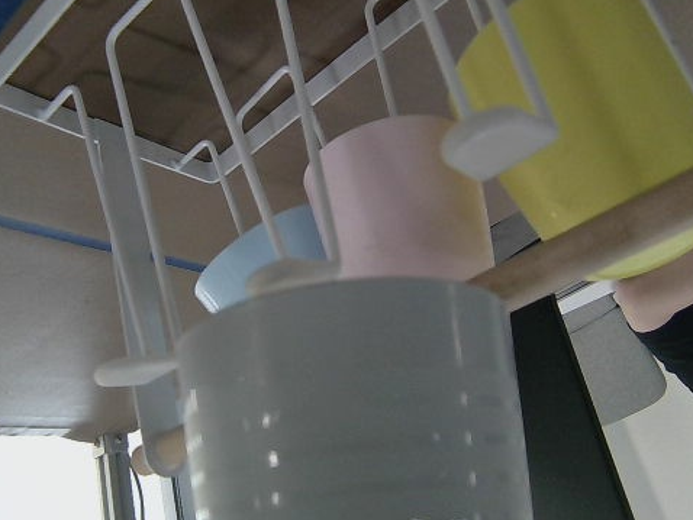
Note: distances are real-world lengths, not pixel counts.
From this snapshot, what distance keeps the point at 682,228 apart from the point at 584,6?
0.09 metres

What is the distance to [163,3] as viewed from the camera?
28.2 cm

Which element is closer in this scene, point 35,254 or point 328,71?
point 328,71

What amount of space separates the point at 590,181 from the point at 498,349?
112 millimetres

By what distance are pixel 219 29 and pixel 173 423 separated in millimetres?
174

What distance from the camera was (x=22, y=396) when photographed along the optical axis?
63.4 centimetres

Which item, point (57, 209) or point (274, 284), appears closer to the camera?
point (274, 284)

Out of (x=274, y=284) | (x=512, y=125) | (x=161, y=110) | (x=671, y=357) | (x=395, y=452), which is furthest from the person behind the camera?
(x=671, y=357)

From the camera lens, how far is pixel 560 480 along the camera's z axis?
578mm

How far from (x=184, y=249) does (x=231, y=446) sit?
1.230ft

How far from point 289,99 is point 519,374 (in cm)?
38.4

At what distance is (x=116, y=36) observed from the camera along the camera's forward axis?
28.6 centimetres

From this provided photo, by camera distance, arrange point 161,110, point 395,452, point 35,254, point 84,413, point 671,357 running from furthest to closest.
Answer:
point 671,357 → point 84,413 → point 35,254 → point 161,110 → point 395,452

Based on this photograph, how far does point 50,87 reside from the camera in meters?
0.30

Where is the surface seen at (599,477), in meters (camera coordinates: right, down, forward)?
(0.206, 0.178, 0.552)

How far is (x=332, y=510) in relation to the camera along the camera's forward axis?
99 millimetres

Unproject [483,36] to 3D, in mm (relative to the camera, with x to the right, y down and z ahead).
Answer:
(46, -76, 232)

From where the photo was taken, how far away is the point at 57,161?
35.2 cm

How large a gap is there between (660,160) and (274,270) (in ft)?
0.40

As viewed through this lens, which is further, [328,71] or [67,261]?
[67,261]

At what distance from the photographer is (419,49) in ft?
1.15

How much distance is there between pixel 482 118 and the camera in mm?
137

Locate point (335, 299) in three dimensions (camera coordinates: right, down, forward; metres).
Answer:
(-0.002, 0.006, 0.106)
